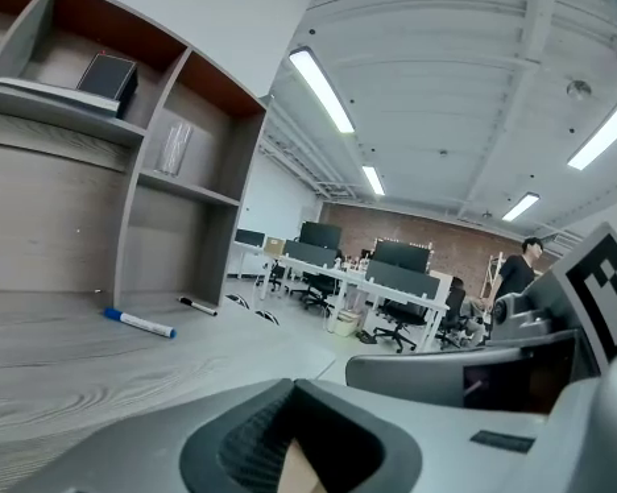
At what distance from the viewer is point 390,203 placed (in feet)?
15.765

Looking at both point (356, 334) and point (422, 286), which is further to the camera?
point (356, 334)

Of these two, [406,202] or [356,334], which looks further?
[406,202]

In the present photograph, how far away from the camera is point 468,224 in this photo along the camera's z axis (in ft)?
13.237

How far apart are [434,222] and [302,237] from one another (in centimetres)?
347.3

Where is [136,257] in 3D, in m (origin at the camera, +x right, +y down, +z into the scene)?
(-0.412, 0.015, 0.382)

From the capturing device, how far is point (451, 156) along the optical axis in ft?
8.706

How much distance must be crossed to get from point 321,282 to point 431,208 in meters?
3.405

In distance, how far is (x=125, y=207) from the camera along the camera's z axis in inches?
10.26

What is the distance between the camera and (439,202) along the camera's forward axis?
4190mm

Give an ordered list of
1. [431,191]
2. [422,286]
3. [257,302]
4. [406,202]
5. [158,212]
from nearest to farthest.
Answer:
1. [158,212]
2. [422,286]
3. [257,302]
4. [431,191]
5. [406,202]

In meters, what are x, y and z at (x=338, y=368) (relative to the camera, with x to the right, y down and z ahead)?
(0.279, 1.067, 1.549)

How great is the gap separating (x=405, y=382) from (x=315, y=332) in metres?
2.333

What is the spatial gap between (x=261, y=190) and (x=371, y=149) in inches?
86.88

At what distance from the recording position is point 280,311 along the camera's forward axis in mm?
2623

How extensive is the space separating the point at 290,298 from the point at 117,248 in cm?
334.9

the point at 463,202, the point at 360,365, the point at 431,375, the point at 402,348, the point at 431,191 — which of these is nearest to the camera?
the point at 431,375

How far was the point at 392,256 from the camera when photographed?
2.194 metres

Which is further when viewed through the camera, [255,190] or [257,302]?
[255,190]

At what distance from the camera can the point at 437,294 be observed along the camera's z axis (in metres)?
1.876

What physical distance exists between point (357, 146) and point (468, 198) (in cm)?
231.7

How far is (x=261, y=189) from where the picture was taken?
399.5 centimetres

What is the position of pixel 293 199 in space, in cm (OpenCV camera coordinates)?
(-35.8, -113.7, 479.1)
